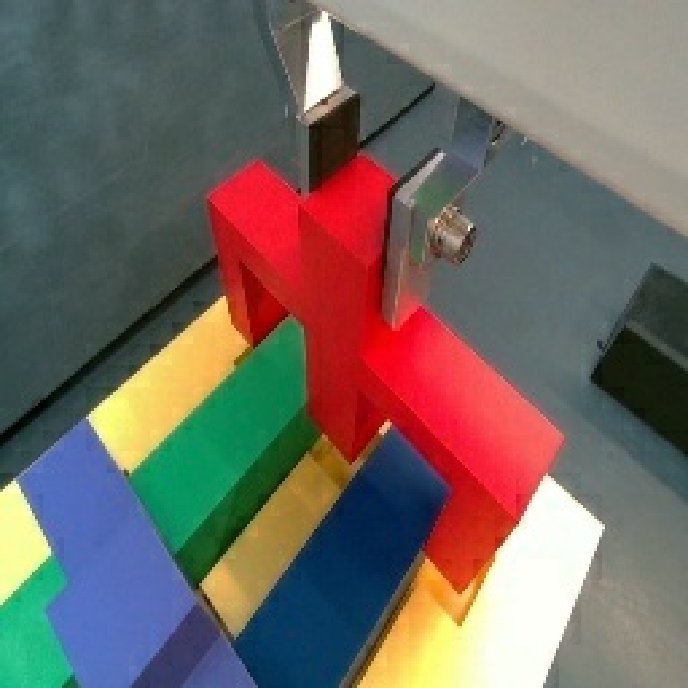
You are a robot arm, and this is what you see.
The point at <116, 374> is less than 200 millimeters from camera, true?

no

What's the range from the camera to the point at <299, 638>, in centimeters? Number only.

15.8

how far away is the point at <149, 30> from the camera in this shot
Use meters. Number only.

0.321

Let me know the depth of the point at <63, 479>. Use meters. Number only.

0.167

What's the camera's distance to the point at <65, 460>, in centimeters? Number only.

17.0

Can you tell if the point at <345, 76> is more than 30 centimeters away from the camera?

yes

